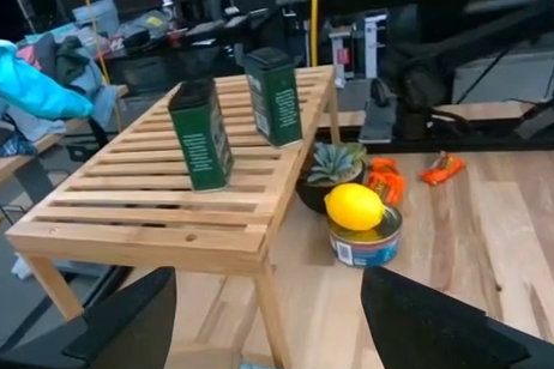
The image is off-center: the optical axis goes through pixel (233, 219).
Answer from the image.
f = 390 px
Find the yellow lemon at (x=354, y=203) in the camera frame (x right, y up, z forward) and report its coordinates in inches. (5.4, 0.7, 17.4)
